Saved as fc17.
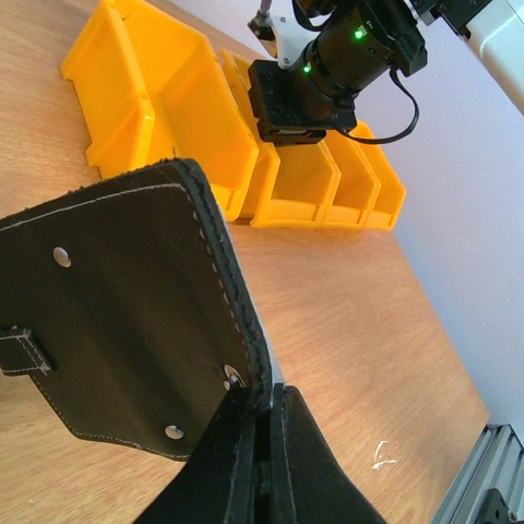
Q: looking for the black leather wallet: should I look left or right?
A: Left
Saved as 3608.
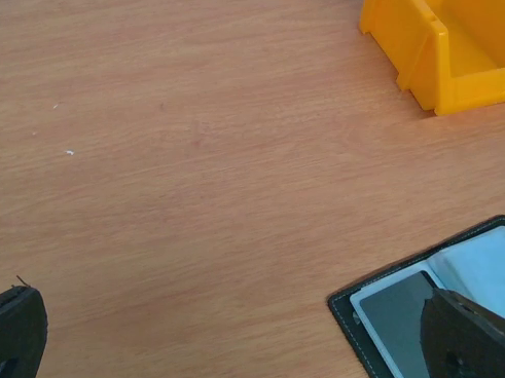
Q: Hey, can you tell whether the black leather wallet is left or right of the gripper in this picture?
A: Right
